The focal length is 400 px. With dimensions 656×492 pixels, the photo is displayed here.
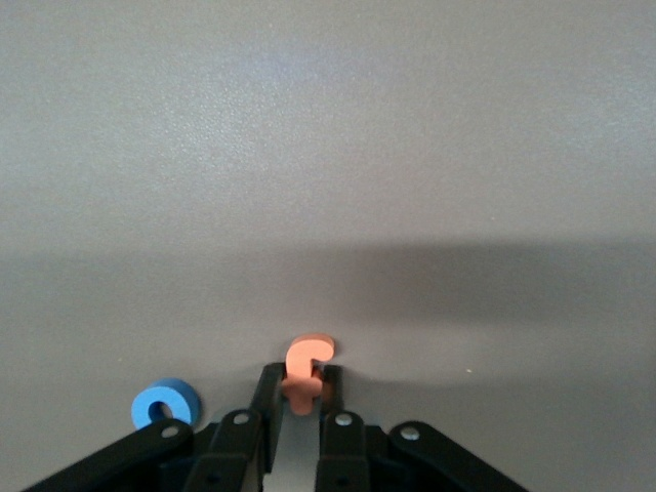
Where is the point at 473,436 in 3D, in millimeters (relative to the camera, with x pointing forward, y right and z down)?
(155, 56, 74)

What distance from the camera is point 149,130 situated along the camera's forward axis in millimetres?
153

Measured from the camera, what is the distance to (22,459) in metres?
0.17

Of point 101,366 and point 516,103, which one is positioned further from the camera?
point 101,366

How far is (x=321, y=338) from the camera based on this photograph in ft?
0.50

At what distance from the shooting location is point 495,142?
14.2cm

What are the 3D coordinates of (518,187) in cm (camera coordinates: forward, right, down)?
(14.3, 6.8, -2.2)

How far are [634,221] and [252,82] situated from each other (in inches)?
5.82

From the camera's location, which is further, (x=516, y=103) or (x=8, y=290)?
(x=8, y=290)

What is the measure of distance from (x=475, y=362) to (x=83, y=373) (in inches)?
6.37

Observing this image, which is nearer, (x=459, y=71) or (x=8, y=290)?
(x=459, y=71)

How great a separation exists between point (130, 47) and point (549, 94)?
0.511 feet

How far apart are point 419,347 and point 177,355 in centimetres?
9.8

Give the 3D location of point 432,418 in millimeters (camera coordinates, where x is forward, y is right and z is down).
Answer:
(156, 40, 68)

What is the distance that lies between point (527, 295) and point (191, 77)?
15.1cm

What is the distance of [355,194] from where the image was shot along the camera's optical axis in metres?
0.15

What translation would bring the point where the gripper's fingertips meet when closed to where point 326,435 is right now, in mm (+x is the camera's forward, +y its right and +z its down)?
(-54, 10, -7)

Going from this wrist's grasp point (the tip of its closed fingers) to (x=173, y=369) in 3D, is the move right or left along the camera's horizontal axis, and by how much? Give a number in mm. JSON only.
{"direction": "left", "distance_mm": 54}

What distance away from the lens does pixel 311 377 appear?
0.15m

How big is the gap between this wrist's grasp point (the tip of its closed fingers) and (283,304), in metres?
0.04

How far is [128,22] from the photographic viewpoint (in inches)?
5.87

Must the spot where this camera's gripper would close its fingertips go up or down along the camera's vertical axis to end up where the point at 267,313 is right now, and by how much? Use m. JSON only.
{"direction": "up", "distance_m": 0.034}

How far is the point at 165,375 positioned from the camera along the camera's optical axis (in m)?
0.16

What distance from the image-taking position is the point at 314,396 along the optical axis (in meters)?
0.15

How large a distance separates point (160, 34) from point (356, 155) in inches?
3.44
